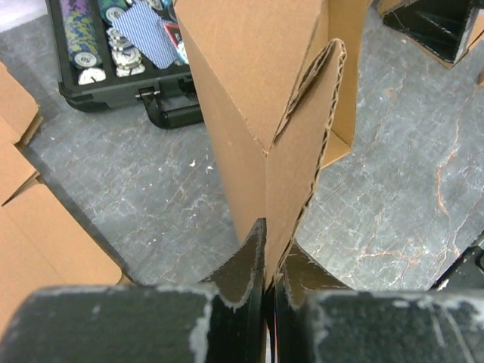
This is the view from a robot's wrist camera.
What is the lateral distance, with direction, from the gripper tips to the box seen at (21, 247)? 30.3 centimeters to the left
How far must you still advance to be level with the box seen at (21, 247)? about 10.9 centimeters
